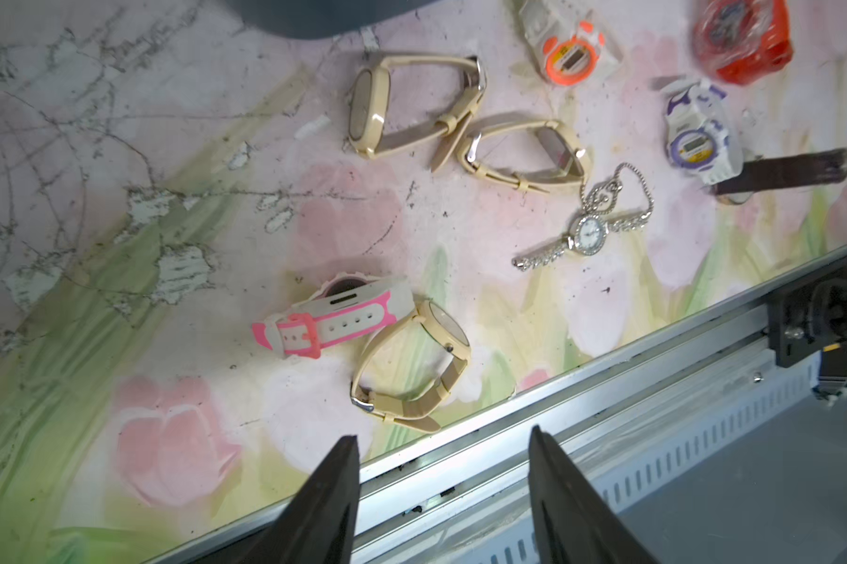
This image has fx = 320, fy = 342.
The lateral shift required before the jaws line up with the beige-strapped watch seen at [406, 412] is 22 millimetres to the left.
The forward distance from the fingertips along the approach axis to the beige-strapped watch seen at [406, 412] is 65 millimetres.
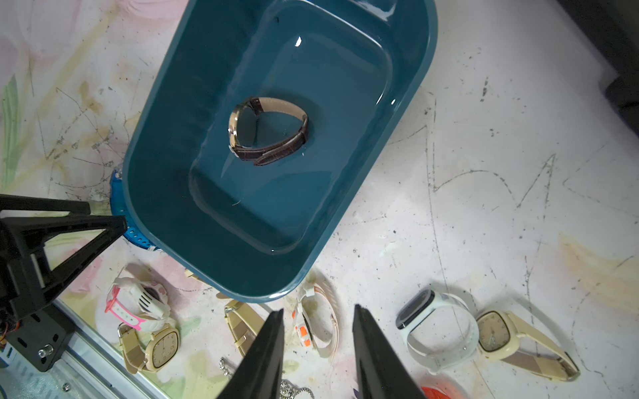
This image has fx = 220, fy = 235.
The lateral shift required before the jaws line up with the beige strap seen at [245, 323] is 78 millimetres to the left.
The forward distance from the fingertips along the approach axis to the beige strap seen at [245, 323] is 96 millimetres.
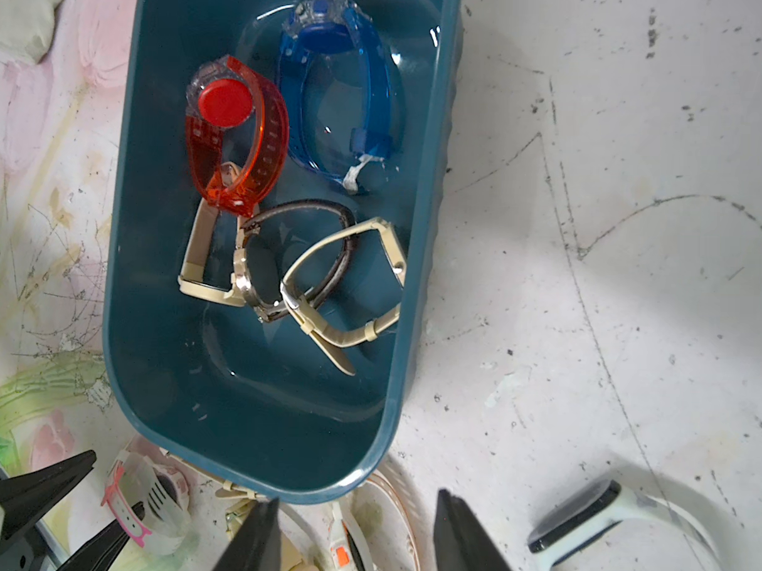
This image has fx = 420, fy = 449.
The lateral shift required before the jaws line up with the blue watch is 14 millimetres to the left.
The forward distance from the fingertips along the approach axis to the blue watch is 171 millimetres.
